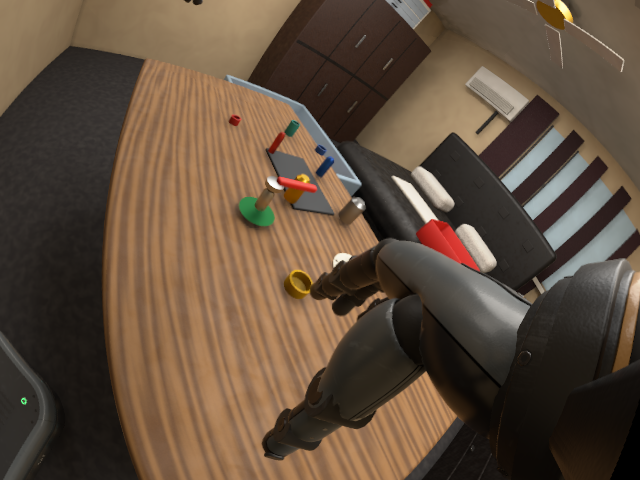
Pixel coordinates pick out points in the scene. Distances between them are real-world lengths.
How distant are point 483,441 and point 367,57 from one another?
3916mm

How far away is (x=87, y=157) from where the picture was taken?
115.3 cm

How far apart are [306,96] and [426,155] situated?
76.19 inches

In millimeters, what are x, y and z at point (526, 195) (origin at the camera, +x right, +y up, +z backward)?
(2486, 536, -2604)

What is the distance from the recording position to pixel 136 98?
1.757 feet

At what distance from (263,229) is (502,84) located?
3.922 m

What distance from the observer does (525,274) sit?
231.0 cm

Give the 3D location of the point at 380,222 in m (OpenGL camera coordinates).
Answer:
(0.468, 0.135, -2.074)

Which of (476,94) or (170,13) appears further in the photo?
(476,94)

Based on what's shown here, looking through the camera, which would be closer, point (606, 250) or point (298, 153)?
point (298, 153)

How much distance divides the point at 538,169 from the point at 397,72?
7.387 feet

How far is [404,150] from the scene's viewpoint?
13.073ft

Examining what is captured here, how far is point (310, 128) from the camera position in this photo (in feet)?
8.566

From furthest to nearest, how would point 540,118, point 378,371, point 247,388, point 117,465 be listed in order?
point 540,118 > point 117,465 > point 247,388 > point 378,371

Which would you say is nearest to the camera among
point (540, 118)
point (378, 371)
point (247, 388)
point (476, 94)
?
point (378, 371)

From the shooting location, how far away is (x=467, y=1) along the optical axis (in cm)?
197.2

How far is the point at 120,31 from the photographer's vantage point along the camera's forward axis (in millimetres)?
1807

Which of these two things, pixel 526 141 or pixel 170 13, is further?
pixel 526 141

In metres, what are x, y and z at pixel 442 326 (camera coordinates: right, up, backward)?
(0.033, -0.023, -0.065)

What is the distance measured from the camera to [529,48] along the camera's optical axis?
1830 millimetres

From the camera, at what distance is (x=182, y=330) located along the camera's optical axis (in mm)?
310

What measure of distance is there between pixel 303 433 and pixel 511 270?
3130 mm

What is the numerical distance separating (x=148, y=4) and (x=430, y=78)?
13.368 feet
